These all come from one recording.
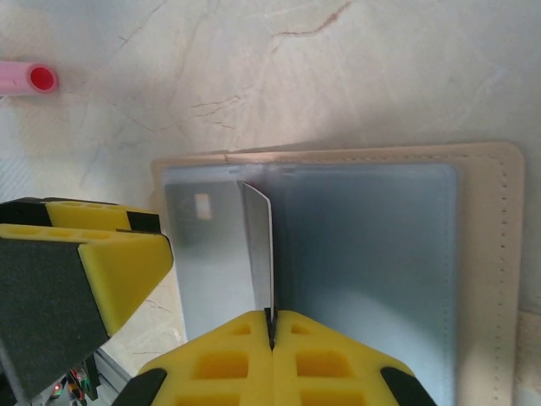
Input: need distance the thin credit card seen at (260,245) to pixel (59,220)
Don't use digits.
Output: eleven centimetres
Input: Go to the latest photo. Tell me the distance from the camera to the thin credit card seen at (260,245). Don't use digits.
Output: fourteen centimetres
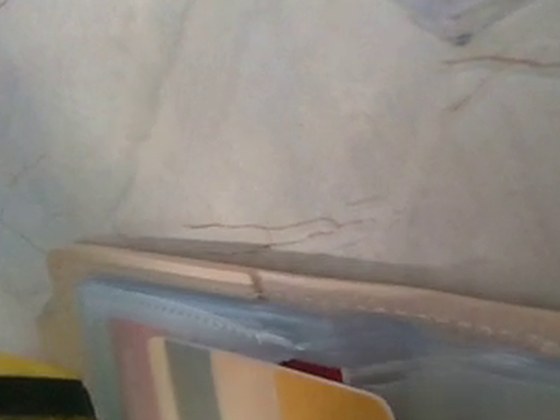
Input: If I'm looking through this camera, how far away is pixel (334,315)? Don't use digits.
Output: ten centimetres
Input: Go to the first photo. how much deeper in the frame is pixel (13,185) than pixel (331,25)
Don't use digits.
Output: thirty-four centimetres
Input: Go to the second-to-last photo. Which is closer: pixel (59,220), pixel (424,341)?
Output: pixel (424,341)
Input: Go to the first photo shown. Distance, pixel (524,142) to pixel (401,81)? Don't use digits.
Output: three centimetres
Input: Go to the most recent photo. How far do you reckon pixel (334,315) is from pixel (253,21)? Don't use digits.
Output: four centimetres
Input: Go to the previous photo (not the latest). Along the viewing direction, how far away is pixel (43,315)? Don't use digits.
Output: eleven centimetres
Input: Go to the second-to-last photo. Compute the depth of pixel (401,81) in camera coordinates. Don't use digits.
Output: nine centimetres
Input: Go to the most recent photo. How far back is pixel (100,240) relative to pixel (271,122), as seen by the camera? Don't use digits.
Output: four centimetres
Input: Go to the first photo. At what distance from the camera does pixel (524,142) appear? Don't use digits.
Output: eight centimetres
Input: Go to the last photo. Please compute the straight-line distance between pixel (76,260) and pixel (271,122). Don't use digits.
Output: six centimetres
